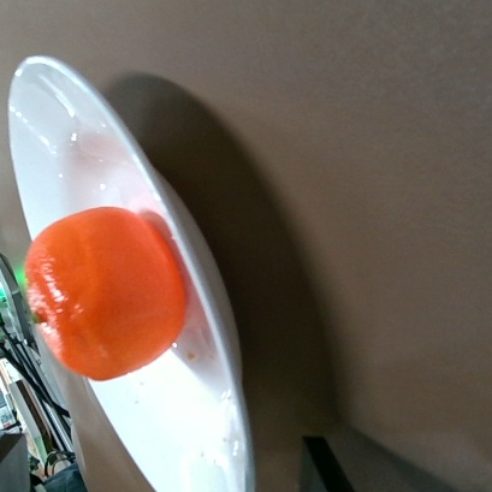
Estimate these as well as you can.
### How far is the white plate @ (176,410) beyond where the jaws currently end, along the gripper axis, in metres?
0.076 metres.

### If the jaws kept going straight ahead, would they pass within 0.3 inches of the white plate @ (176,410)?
No.

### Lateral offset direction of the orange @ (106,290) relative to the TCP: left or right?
Left.

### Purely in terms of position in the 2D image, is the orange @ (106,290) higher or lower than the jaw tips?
Higher.

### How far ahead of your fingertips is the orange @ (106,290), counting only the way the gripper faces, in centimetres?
1.5 centimetres.

